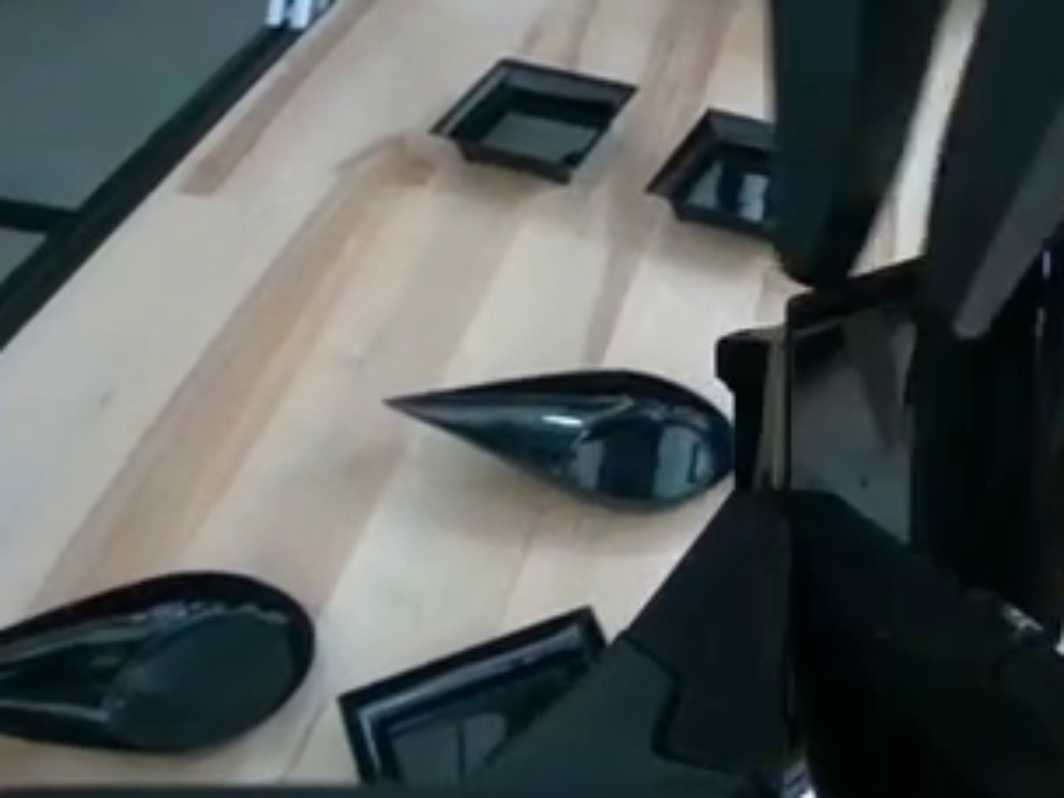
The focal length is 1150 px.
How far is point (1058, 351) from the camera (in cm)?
14.4
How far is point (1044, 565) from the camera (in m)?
0.149
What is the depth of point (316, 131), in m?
0.456
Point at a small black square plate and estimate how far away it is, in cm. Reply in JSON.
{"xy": [533, 117], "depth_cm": 45.5}
